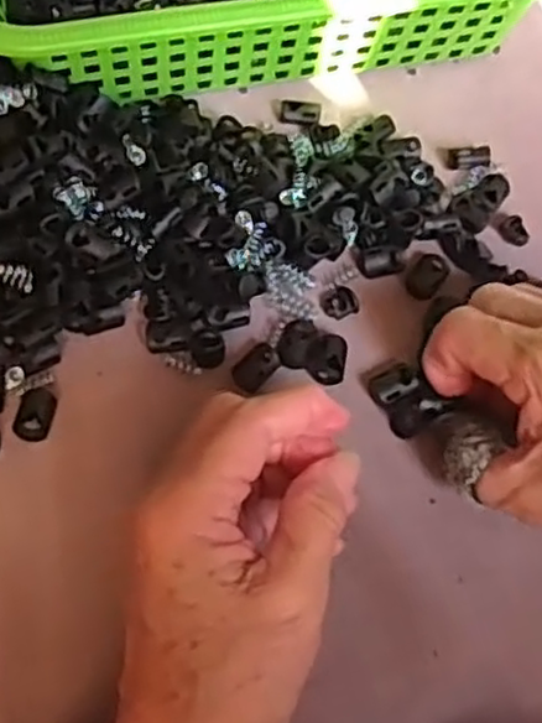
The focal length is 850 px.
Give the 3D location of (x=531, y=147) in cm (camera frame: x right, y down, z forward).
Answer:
(12.9, -10.6, 41.7)

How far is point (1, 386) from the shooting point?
346 millimetres

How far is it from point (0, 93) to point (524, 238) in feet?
0.796

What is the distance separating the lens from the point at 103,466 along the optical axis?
1.128 feet

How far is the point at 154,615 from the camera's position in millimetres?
260

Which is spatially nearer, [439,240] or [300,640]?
[300,640]

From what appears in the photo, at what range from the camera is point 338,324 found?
1.223 feet

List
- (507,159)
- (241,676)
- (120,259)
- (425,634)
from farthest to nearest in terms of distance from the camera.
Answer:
(507,159) > (120,259) > (425,634) > (241,676)

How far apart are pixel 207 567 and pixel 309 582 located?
32 mm

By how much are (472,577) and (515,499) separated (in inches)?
1.50

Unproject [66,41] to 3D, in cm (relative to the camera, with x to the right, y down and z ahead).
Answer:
(-8.9, -13.8, 35.5)

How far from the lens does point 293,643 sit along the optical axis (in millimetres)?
262

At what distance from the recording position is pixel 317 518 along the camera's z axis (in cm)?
27.9

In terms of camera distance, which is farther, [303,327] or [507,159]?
[507,159]

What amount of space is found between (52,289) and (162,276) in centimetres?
4.6

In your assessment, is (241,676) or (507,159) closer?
(241,676)

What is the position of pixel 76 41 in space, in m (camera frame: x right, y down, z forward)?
(-0.085, -0.139, 0.357)

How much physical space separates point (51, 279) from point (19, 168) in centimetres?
4.8

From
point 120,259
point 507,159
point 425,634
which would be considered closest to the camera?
point 425,634

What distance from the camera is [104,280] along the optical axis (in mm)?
354

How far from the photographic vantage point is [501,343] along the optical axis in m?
0.299

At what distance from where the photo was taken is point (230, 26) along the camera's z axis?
36.5 cm

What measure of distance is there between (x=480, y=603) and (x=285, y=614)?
0.337 feet
